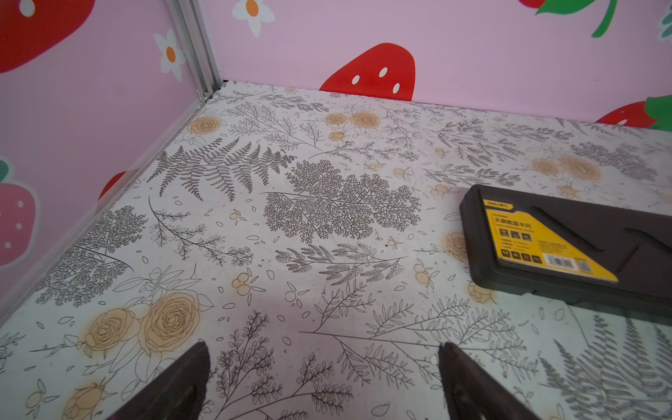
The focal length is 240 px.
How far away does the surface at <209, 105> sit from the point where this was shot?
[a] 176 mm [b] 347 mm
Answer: b
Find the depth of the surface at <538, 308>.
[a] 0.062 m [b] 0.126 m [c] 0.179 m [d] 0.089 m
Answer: c
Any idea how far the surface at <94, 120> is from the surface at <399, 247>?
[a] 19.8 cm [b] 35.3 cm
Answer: b
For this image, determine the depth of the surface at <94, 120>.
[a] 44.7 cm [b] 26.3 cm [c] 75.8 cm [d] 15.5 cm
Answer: b
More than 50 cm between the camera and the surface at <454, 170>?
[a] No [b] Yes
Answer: a
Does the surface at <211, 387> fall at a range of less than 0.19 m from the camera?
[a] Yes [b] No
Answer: a
